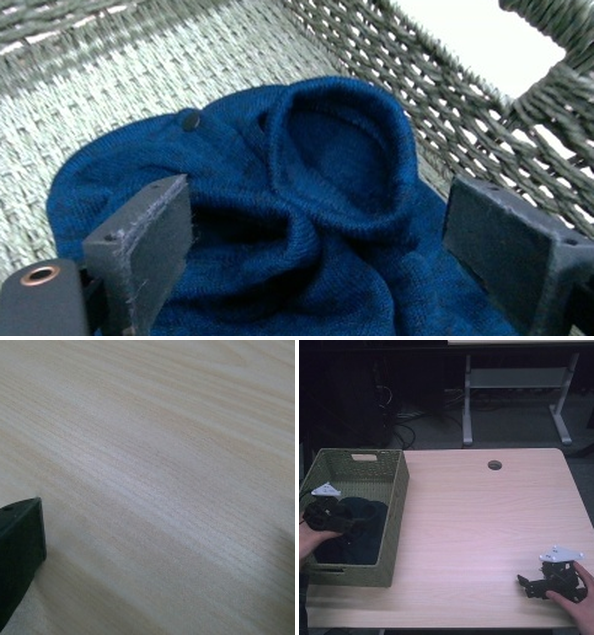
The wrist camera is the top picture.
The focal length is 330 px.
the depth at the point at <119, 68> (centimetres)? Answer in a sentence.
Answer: The range from the camera to the point at <119, 68> is 20.2 centimetres.
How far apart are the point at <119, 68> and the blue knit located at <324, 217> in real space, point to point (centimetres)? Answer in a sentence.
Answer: distance from the point at <119, 68> to the blue knit located at <324, 217> is roughly 16.7 centimetres
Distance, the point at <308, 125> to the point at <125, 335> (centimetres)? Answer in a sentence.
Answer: The distance from the point at <308, 125> to the point at <125, 335> is 10.1 centimetres.
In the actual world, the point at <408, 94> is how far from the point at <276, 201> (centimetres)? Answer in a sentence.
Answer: distance from the point at <408, 94> to the point at <276, 201> is roughly 10.2 centimetres
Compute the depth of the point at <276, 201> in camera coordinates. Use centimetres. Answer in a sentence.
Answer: The photo places the point at <276, 201> at a depth of 12.6 centimetres.
